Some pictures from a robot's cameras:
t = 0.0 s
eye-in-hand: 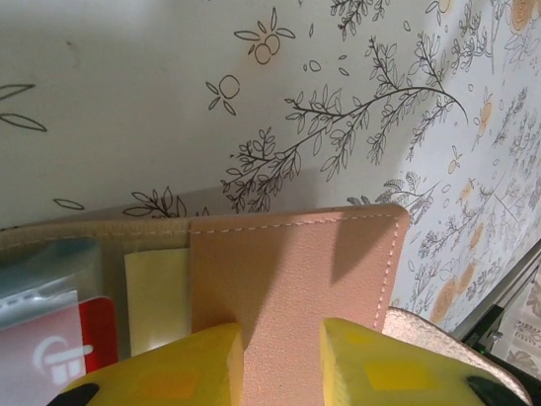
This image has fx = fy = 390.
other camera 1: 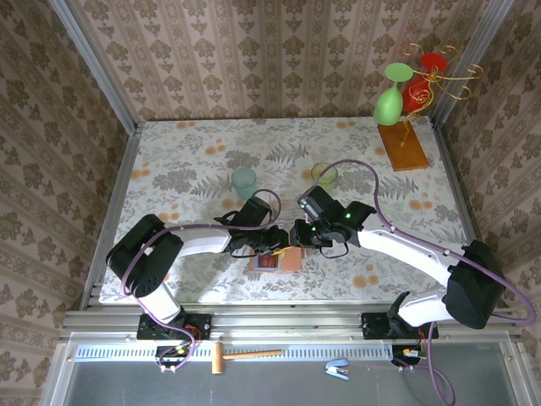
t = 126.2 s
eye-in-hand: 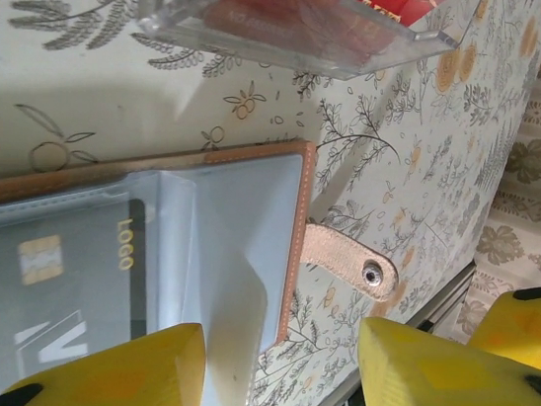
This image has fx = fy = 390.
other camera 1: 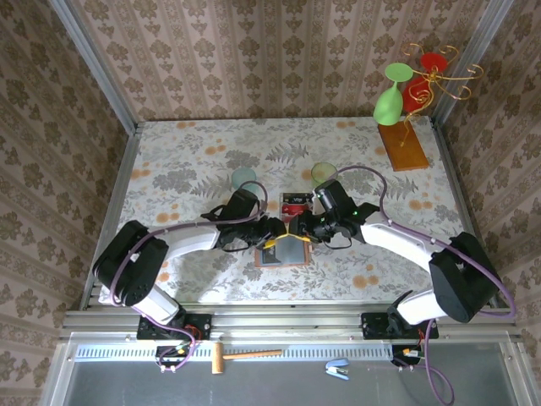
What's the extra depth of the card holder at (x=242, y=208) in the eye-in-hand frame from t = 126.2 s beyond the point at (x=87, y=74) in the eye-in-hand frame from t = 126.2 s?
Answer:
0.045 m.
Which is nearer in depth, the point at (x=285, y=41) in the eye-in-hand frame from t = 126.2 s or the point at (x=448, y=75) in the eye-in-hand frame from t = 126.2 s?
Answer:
The point at (x=285, y=41) in the eye-in-hand frame from t = 126.2 s.
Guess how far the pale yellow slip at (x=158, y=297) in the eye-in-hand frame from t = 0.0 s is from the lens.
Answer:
0.083 m.
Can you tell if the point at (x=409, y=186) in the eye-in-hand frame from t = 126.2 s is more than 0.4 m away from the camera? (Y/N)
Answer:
N.
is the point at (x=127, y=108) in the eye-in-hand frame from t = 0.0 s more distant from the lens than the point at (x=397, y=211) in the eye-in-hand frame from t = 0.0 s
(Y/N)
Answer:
N.
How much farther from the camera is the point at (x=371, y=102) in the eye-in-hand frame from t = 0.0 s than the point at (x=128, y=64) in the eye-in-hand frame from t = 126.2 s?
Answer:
0.037 m.
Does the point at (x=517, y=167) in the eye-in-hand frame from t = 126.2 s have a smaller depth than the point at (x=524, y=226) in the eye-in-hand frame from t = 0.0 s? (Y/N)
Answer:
N.
